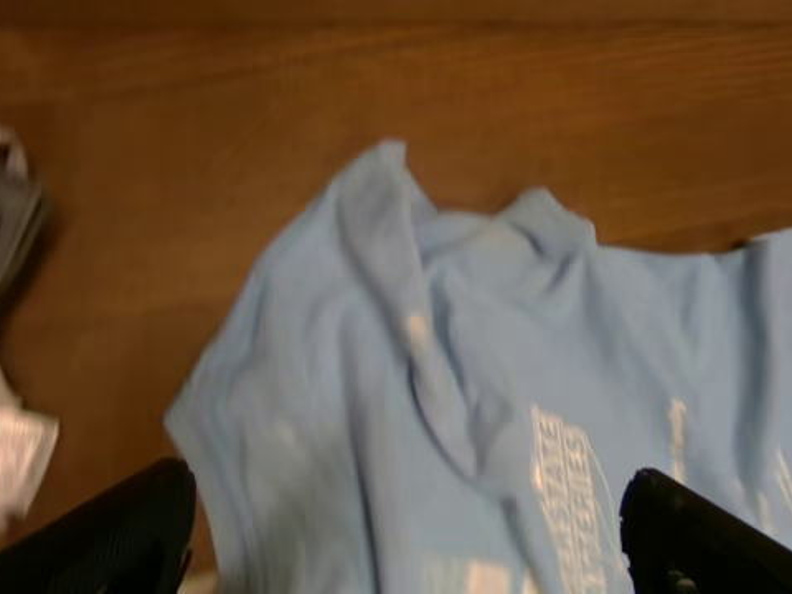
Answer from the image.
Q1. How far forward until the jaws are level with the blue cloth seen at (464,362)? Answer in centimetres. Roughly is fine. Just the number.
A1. 19

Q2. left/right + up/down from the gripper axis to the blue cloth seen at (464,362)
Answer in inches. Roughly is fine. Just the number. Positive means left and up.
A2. -1, -4

